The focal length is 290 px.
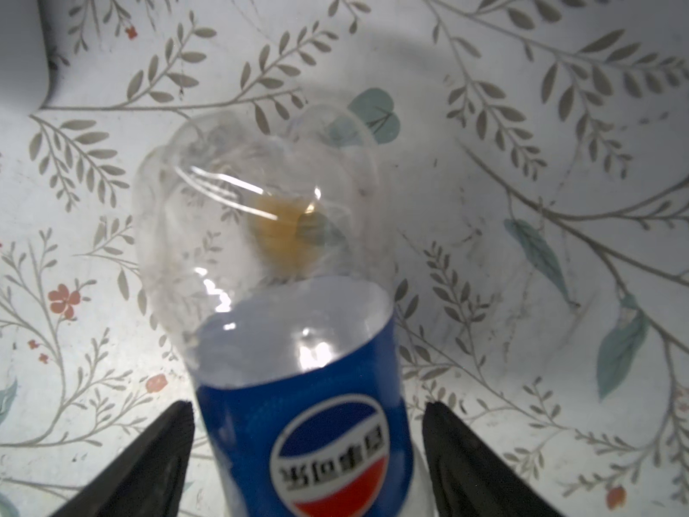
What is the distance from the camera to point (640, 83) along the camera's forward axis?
0.112 meters

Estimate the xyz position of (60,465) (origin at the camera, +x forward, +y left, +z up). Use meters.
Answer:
(0.113, 0.123, -0.084)

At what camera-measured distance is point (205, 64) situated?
96 mm

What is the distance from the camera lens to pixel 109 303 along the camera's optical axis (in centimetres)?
10.5

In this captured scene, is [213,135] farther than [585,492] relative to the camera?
No

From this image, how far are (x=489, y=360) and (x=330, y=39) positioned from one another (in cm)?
12.7

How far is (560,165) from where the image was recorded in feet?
0.373

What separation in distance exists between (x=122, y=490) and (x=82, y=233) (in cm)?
8.8

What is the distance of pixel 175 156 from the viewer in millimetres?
99

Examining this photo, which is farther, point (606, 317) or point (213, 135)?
point (606, 317)

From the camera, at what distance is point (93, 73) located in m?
0.092

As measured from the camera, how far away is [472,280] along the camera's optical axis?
4.62 inches

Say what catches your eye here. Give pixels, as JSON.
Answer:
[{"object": "clear blue-labelled bottle", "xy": [264, 215]}, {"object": "clear Pepsi bottle", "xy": [291, 358]}]

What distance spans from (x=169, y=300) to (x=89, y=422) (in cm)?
6.3

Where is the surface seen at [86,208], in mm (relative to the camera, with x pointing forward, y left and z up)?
(98, 98, 18)

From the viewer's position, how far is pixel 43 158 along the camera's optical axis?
9.4 centimetres
